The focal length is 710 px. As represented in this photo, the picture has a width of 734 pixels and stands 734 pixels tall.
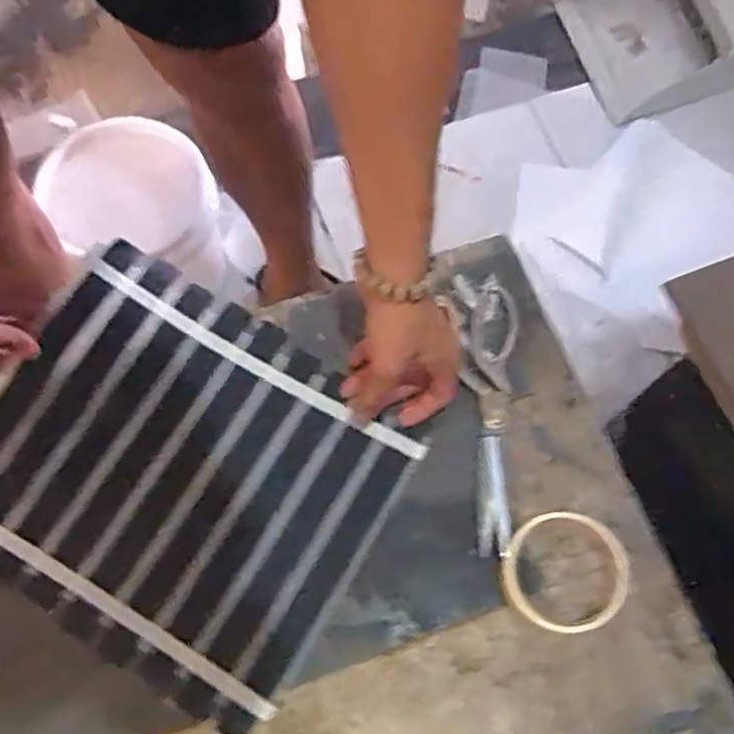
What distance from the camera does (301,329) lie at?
0.616 meters

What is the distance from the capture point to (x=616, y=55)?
48.87 inches

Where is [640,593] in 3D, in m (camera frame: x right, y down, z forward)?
(0.210, 0.175, 0.534)

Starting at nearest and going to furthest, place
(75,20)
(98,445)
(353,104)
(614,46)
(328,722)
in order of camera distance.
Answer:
(353,104) < (328,722) < (98,445) < (614,46) < (75,20)

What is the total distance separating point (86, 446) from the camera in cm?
58.0

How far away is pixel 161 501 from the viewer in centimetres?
57.3

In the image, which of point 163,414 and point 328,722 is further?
point 163,414

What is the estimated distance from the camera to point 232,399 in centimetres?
59.8

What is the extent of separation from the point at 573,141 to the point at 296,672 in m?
0.953

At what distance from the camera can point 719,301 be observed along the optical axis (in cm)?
55.7

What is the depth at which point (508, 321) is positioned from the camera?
24.30 inches

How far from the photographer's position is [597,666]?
0.522 m

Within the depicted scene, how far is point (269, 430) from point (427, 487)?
0.459 feet

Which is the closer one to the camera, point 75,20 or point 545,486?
point 545,486

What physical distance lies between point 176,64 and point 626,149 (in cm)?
78.0

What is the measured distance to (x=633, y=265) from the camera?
1.043 meters

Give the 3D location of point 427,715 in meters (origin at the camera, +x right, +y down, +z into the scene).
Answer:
(0.045, 0.259, 0.510)

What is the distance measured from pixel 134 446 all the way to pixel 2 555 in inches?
5.08

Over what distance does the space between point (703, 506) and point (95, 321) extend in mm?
538

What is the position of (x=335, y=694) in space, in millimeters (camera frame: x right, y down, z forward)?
(-23, 246, 517)

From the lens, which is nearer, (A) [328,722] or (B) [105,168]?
(A) [328,722]

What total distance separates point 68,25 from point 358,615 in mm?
1266

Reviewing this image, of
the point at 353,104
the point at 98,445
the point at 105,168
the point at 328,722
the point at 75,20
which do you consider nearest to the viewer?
the point at 353,104
